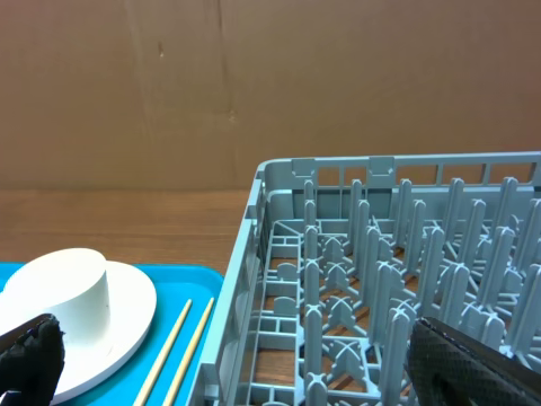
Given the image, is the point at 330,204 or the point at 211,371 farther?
the point at 330,204

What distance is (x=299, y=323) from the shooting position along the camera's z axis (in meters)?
0.33

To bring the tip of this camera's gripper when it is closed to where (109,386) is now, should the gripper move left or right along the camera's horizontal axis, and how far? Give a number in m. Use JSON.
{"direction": "left", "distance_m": 0.121}

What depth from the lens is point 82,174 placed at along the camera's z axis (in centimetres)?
68.3

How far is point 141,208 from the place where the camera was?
1.981 feet

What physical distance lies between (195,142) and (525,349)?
1.681ft

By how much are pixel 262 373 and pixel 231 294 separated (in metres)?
0.10

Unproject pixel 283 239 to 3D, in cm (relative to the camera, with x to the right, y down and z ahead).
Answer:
(1.5, 4.6, 46.2)

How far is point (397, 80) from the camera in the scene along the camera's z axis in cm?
55.5

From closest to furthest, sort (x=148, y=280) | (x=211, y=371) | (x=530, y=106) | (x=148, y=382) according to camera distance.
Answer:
1. (x=211, y=371)
2. (x=148, y=382)
3. (x=148, y=280)
4. (x=530, y=106)

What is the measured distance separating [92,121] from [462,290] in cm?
61.6

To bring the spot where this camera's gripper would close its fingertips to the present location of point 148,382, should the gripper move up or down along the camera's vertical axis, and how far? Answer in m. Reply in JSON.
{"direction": "down", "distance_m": 0.110}

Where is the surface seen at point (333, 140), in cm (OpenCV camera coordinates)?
(9.9, -10.1, 60.3)

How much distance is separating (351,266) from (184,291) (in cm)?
18.5

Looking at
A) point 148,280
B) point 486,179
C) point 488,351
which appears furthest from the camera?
point 486,179

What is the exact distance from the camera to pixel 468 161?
452 mm

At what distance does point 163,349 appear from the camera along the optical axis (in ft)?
1.04

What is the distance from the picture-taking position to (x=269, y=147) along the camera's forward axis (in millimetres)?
619

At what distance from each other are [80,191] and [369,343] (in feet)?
2.00

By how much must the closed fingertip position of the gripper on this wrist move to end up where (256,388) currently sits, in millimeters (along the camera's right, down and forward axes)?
(-1, 104, 177)

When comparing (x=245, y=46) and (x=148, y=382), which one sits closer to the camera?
(x=148, y=382)

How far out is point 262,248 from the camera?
39.4 centimetres

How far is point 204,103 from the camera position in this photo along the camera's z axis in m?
0.60

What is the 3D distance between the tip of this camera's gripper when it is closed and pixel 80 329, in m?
0.24

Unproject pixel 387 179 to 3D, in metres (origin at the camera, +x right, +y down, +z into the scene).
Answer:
(0.143, -0.029, 0.470)

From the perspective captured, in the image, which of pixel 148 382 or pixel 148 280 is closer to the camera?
pixel 148 382

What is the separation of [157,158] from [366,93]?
370 millimetres
